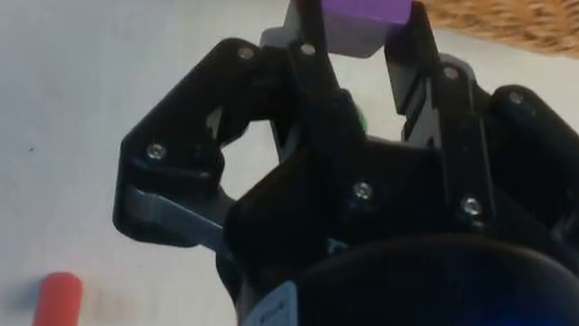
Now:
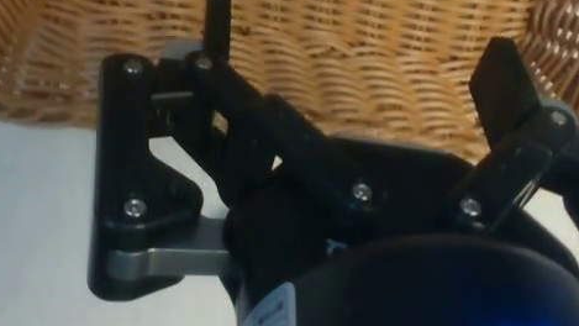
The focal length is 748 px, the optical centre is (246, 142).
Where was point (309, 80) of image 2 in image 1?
out of view
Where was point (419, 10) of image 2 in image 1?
out of view
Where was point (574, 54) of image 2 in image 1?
out of view
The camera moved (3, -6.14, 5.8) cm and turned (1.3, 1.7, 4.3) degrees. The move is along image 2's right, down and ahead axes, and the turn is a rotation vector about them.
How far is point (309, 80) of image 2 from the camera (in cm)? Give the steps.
Same point in image 1: out of view, so can't triangulate
Depth ≈ 33.0 cm
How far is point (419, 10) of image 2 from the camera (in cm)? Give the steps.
Same point in image 1: out of view, so can't triangulate
Depth ≈ 34.4 cm
